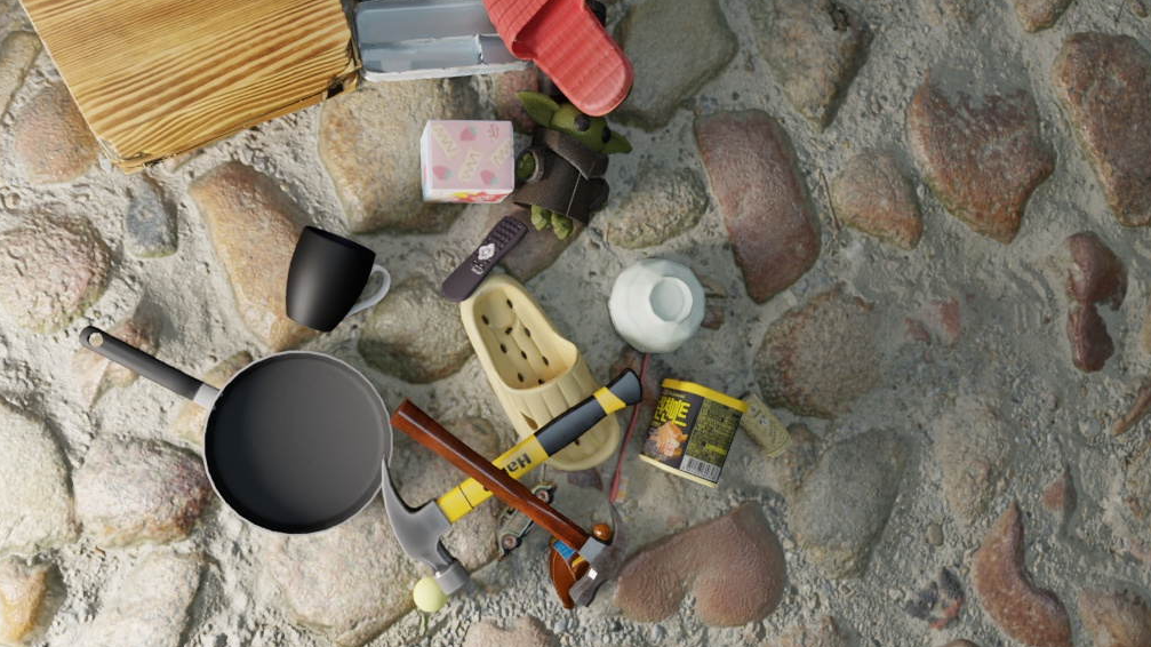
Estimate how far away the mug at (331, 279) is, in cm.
116.4
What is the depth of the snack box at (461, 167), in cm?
117.7
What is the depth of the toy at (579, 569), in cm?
123.9
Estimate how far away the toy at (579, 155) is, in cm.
119.7
